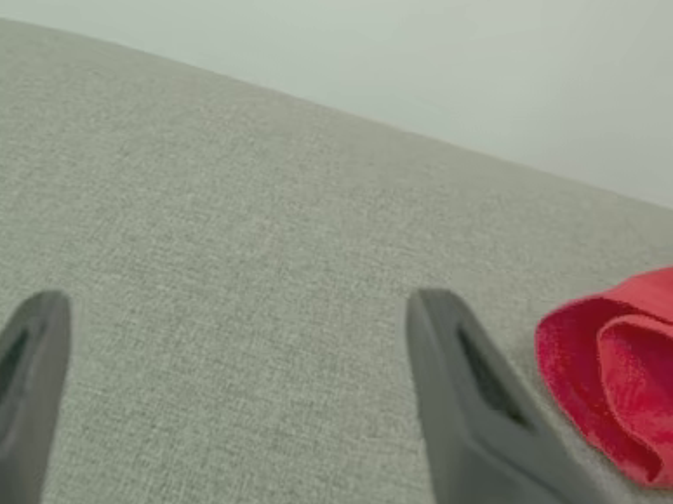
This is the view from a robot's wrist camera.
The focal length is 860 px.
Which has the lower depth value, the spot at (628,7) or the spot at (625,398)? the spot at (625,398)
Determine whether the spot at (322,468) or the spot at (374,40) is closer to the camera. the spot at (322,468)
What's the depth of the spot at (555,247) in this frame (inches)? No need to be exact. 15 inches
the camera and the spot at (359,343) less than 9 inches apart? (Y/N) N
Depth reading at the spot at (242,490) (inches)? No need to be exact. 9 inches
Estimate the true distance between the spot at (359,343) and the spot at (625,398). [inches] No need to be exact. 3 inches
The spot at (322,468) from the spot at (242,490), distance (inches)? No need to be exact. 1 inch
